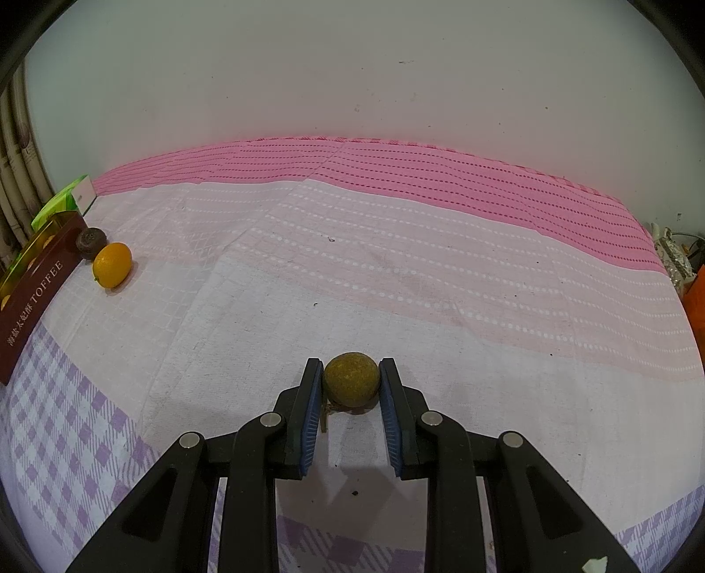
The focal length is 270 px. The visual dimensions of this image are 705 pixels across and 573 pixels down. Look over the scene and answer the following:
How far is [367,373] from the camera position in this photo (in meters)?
0.11

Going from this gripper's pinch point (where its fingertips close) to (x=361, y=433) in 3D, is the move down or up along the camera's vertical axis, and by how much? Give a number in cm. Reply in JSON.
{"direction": "down", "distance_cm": 2.3}

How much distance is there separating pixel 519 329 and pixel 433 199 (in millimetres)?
145

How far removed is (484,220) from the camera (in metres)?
0.21

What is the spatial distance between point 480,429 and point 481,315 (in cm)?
7.0

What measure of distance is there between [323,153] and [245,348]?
0.27 m

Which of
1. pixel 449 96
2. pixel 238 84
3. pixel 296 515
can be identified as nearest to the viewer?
pixel 296 515

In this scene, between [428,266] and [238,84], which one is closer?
[428,266]

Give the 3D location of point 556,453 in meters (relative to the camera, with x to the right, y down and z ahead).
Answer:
(0.107, 0.080, 0.093)

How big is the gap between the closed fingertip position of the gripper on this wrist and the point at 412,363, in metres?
0.03

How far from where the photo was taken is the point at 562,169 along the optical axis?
10.61 inches

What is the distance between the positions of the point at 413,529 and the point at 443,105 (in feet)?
1.34

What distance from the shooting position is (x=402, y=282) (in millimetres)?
166

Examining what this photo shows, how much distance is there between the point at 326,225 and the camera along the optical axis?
8.00 inches

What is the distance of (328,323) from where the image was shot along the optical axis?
0.485ft

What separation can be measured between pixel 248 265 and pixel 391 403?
0.13 meters

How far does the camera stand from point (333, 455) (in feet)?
0.34

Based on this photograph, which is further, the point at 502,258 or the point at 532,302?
the point at 502,258

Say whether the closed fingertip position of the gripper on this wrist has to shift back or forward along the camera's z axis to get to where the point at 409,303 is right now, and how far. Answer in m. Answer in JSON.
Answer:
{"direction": "forward", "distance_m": 0.027}

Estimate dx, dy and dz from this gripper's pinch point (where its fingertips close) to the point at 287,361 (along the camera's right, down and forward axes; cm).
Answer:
(-3.3, -0.5, 0.4)

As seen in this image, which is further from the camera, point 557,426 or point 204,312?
point 204,312

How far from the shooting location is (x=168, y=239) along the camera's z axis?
0.20m

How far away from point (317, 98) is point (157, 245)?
0.940ft

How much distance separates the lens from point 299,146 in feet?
1.06

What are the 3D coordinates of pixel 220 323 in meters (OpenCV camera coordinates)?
(-0.077, 0.014, 0.146)

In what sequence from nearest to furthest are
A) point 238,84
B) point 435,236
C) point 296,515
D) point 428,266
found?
point 296,515
point 428,266
point 435,236
point 238,84

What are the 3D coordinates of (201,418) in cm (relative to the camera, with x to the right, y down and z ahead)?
(-7.4, 5.9, 11.1)
